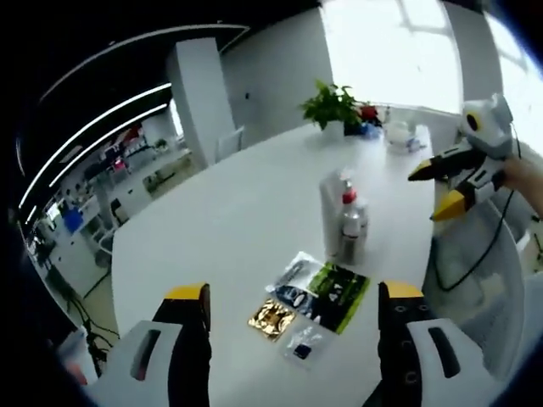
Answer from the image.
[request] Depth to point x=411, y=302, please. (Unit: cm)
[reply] 7.4
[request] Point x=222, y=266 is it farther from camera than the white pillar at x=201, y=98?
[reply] Nope.
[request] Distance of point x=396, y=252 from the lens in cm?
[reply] 32.2
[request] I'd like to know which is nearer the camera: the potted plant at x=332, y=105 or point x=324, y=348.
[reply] point x=324, y=348
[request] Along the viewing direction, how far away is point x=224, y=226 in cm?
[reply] 50.8
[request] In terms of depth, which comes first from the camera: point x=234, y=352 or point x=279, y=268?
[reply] point x=234, y=352
